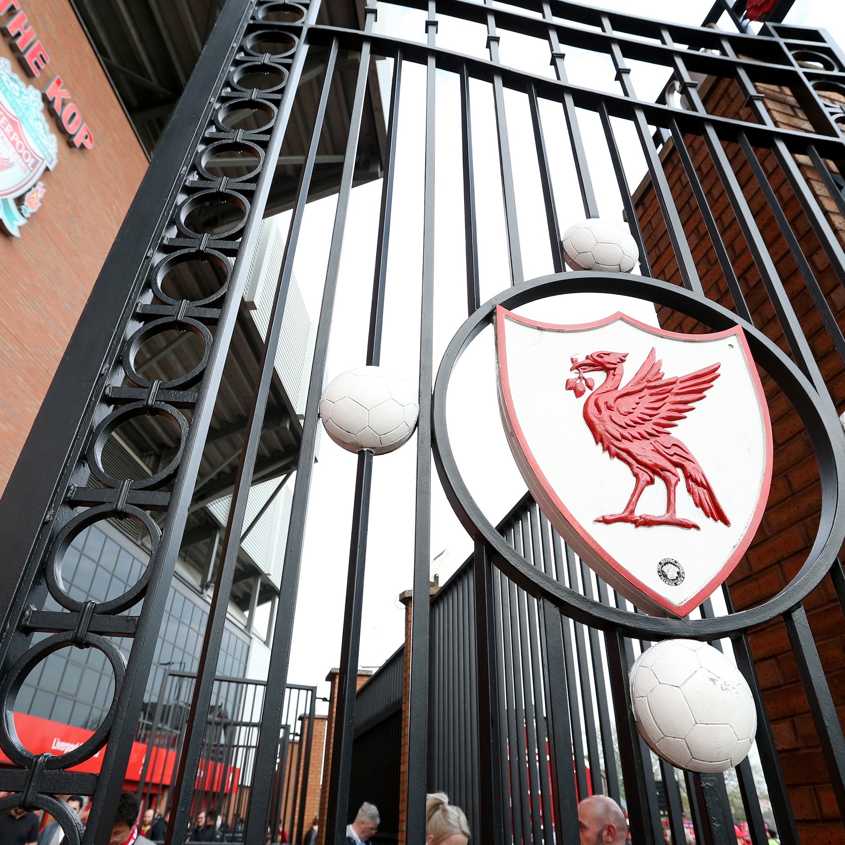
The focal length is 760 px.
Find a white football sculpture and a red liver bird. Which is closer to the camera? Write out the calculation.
White football sculpture: pixel (693, 706), depth ≈ 115.2 cm
Red liver bird: pixel (646, 429), depth ≈ 150.3 cm
Depths: 115.2 < 150.3
Closer: white football sculpture
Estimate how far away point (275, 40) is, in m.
2.212
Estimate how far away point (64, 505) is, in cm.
133.7
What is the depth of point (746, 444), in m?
1.543
